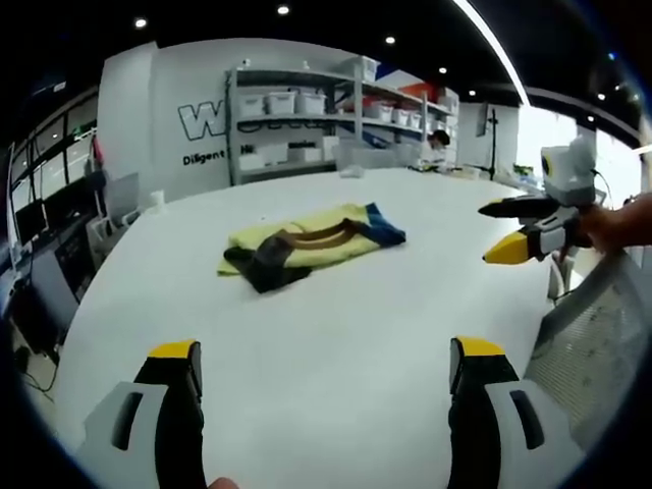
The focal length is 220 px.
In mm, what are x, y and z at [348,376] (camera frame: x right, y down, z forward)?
(17, 120, 169)

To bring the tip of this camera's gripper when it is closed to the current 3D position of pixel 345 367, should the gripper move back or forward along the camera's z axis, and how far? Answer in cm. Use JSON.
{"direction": "forward", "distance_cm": 5.5}

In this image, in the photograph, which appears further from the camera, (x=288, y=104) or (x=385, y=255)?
(x=288, y=104)

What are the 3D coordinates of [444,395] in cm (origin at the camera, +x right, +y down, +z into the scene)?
(10.2, 13.6, 13.8)

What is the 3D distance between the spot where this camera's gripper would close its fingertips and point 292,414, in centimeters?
9.3

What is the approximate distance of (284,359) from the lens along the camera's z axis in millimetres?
186

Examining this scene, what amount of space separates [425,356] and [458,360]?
12.4 cm

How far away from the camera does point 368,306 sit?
25.6 cm

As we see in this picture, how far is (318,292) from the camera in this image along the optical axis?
11.14 inches

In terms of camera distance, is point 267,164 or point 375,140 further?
point 375,140

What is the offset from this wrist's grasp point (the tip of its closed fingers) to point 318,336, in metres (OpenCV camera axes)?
(-0.010, 0.047, 0.089)

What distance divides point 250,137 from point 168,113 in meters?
1.123

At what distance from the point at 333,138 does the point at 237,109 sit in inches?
46.54

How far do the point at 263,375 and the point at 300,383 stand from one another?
0.118 ft

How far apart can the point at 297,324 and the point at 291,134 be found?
2.864 meters

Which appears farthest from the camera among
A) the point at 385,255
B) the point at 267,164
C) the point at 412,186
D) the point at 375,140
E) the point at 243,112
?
the point at 375,140

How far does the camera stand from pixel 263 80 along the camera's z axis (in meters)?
1.924

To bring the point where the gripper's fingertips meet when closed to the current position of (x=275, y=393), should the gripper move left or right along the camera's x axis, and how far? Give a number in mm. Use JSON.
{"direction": "left", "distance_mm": 45}

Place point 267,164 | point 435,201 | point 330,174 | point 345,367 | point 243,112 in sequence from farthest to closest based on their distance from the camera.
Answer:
point 267,164 > point 243,112 > point 330,174 > point 435,201 > point 345,367

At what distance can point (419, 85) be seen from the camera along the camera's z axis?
11.447ft

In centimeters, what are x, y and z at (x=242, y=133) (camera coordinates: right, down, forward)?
(-107.1, -134.5, 224.9)

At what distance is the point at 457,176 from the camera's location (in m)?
1.382

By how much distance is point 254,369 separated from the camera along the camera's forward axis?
17.3cm

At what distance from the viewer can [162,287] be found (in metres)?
0.272

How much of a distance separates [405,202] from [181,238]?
26.19 inches

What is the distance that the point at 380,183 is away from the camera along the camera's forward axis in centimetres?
95.4
